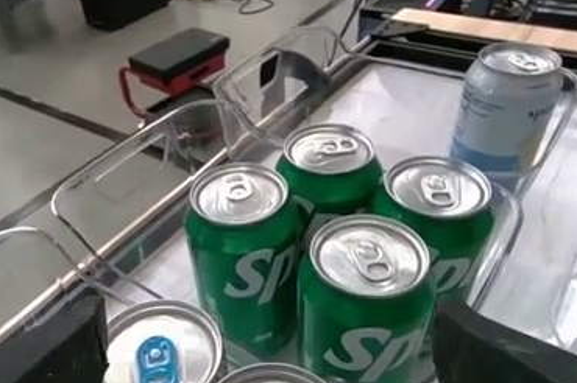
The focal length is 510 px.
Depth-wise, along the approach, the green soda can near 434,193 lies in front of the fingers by 157 millimetres.
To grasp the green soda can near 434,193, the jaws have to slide right.
